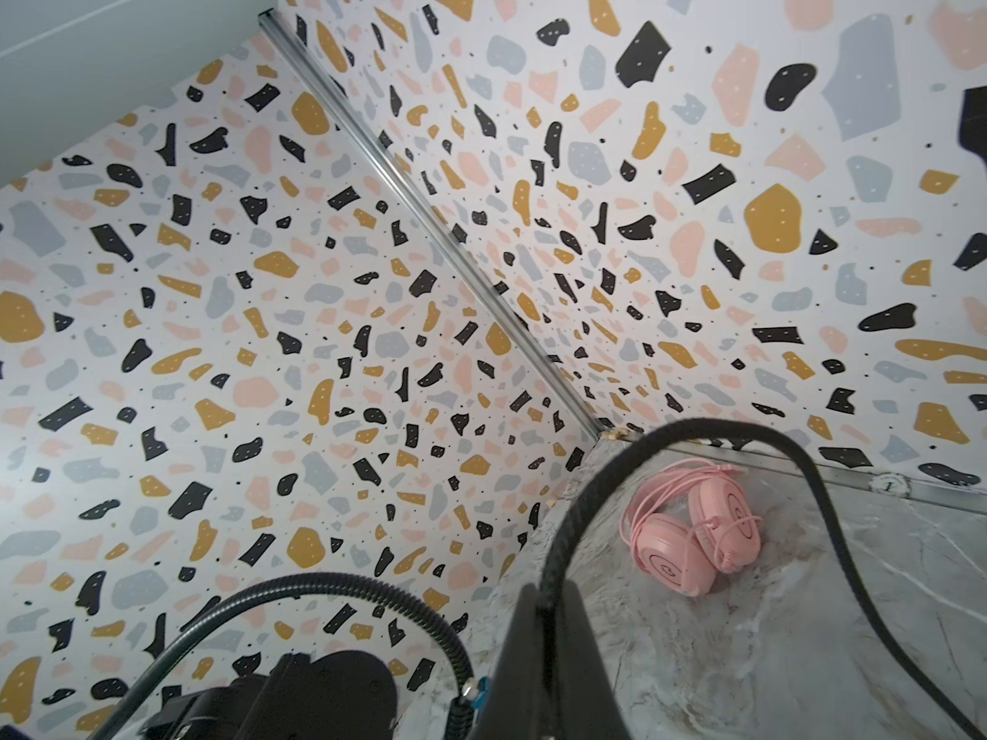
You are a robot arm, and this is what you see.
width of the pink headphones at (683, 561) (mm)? 165 mm wide.
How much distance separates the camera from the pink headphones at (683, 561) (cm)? The pink headphones at (683, 561) sits about 49.2 cm away.
